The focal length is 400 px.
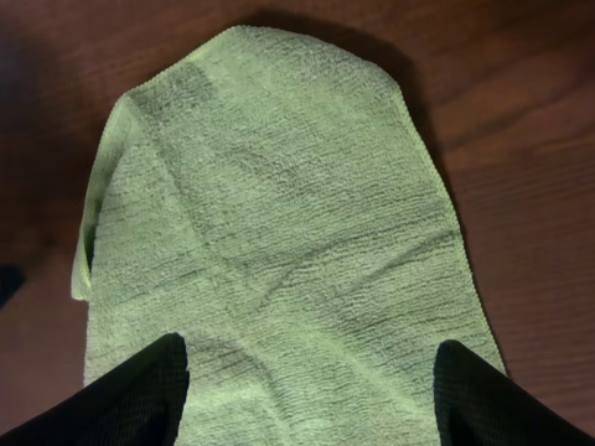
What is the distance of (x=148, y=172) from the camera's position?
0.829 feet

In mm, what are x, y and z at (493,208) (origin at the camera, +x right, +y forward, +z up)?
(103, 208, 8)

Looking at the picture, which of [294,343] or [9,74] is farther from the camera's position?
[9,74]

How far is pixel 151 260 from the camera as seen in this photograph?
26.6 cm

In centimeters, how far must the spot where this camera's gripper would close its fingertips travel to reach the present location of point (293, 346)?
16.0

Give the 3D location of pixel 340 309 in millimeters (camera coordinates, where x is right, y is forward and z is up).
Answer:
(25, 234, -50)

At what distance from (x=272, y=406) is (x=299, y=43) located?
8.67 inches

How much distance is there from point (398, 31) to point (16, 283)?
29.4 centimetres

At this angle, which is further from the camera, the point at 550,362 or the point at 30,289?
the point at 30,289

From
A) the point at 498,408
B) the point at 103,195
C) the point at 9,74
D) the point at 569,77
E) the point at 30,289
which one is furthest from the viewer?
the point at 30,289

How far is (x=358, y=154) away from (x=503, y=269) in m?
0.099

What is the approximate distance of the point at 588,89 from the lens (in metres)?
0.185

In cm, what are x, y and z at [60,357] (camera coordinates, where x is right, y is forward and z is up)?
(-18.8, 32.2, -10.7)

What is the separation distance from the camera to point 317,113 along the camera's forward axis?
0.217m

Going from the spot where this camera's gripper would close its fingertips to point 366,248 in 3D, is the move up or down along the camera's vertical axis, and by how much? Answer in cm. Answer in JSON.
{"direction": "up", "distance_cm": 2.0}

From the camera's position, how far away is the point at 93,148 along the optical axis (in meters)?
0.276

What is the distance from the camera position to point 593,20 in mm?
179

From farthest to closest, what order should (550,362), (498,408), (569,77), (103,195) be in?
(103,195) → (550,362) → (569,77) → (498,408)

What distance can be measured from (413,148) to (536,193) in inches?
2.63

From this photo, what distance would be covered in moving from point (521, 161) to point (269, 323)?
169 mm

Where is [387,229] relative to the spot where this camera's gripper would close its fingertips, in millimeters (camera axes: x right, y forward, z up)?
(47, 125, 31)

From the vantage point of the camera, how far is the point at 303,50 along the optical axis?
202 mm

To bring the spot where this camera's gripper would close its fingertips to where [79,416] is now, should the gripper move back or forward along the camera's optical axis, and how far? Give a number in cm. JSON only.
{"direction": "back", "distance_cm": 3.6}

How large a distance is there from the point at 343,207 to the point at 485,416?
16.3 cm

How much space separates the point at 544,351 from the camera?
0.213 metres

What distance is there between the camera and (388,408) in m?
0.239

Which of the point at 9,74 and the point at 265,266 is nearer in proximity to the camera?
the point at 265,266
